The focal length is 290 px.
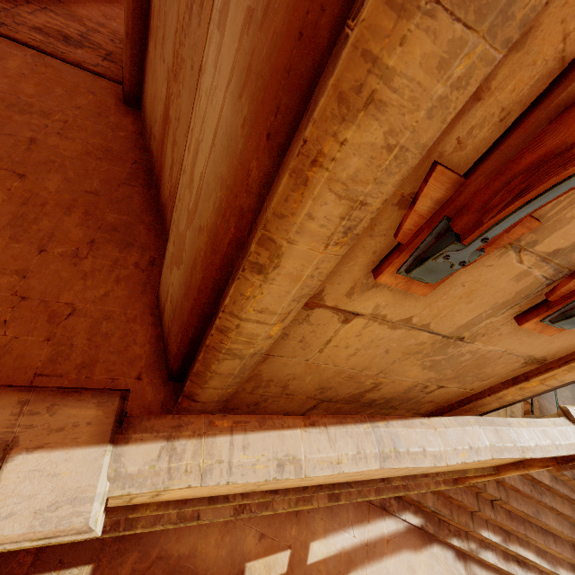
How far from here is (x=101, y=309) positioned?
2.95m

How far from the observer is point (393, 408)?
2859 millimetres

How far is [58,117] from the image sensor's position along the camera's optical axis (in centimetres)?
452

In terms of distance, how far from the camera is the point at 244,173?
4.21 ft

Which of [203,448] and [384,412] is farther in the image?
[384,412]

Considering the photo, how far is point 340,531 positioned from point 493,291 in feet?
15.6

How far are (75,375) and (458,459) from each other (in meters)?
3.23

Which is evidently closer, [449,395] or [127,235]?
[449,395]

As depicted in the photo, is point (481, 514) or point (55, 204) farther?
point (481, 514)

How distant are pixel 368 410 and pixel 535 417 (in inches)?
97.7

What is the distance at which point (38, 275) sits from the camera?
114 inches

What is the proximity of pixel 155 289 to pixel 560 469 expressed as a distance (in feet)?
16.5

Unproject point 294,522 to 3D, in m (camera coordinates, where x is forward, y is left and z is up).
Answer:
(4.11, -0.10, -3.36)

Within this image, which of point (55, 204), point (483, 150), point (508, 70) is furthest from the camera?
point (55, 204)

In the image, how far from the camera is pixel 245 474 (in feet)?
5.09

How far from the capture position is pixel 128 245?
11.7 ft

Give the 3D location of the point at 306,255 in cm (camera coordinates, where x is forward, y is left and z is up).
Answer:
(112, -8, 12)

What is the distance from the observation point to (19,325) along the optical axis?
2549mm

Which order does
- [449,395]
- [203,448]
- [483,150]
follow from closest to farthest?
1. [483,150]
2. [203,448]
3. [449,395]

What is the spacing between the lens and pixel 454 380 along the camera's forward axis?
7.84 ft

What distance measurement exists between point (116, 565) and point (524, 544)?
7109 mm

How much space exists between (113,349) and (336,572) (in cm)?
436

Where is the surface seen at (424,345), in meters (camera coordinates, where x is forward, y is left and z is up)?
(1.92, -0.91, -0.39)
